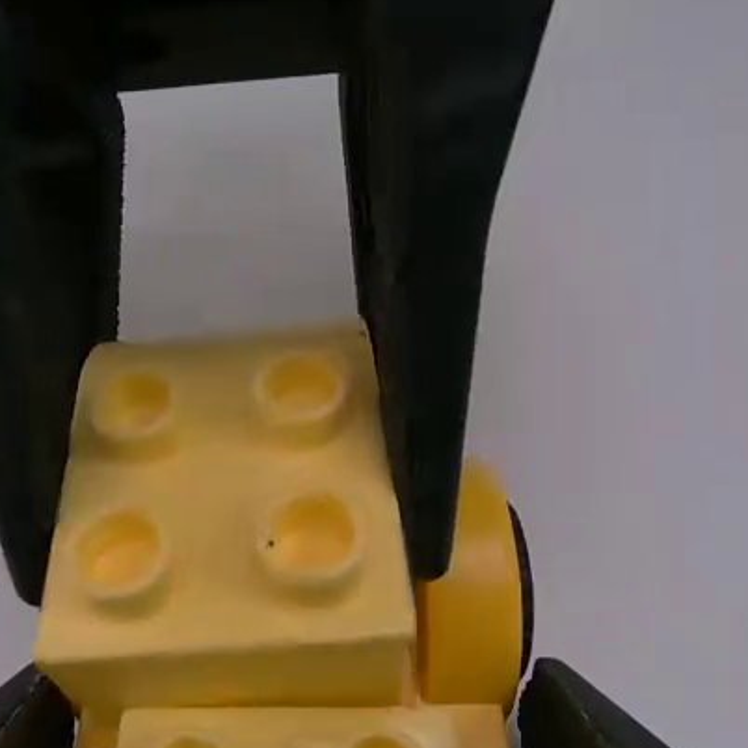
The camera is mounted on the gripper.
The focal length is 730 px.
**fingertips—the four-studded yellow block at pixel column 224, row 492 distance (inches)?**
About 1.4in.

